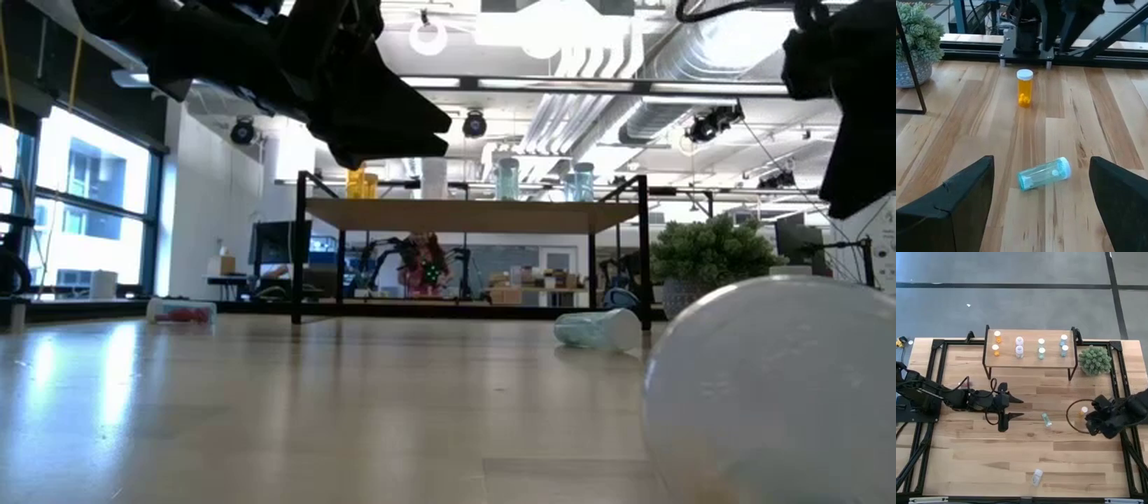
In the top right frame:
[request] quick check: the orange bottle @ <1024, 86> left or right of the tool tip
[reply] Left
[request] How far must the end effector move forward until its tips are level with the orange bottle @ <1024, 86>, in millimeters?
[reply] 287 mm
